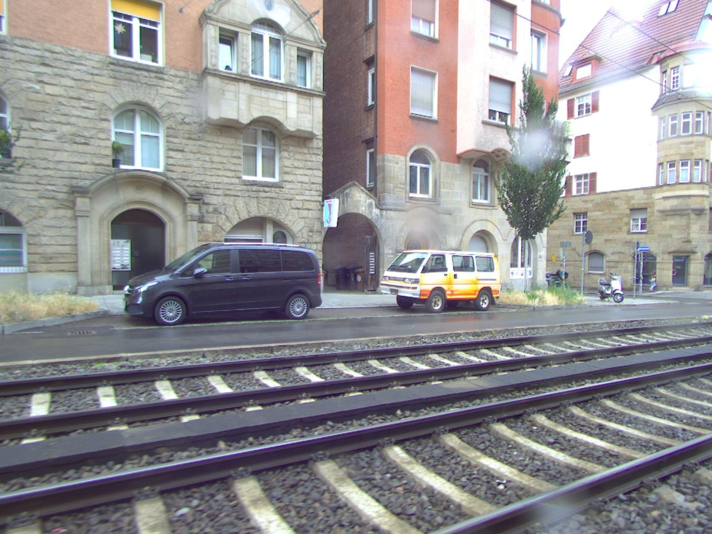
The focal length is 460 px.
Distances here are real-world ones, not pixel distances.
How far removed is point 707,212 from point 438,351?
38441 mm

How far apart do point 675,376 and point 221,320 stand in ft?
29.3

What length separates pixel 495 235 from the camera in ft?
76.0

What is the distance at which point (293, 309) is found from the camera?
11.9 m

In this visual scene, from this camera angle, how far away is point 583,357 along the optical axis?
8354 millimetres

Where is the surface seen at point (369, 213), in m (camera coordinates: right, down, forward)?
(0.52, -2.14, 18.96)

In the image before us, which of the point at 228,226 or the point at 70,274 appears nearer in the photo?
the point at 70,274

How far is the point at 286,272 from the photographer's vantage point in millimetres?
11773

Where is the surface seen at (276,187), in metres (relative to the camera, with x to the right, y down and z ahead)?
(-2.90, -2.77, 16.65)

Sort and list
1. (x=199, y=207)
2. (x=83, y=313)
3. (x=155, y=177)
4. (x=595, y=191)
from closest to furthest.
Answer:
(x=83, y=313)
(x=155, y=177)
(x=199, y=207)
(x=595, y=191)

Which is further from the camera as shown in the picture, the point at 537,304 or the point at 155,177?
the point at 537,304

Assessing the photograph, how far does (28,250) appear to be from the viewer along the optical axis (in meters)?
12.6

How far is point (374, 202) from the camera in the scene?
19.1 m

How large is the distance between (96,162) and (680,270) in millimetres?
39129

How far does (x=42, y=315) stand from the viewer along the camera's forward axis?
946 centimetres

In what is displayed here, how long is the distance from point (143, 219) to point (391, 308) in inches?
334

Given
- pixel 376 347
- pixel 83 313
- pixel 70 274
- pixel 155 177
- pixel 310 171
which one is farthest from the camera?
pixel 310 171

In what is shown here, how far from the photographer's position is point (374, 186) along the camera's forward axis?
19797mm

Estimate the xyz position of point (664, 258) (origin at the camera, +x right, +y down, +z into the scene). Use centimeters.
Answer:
(2302, -56, 3537)

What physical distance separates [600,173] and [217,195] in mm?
34820

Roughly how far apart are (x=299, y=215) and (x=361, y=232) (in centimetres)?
417

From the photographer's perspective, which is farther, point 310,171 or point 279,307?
point 310,171

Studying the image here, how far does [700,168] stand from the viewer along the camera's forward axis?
34.3 metres
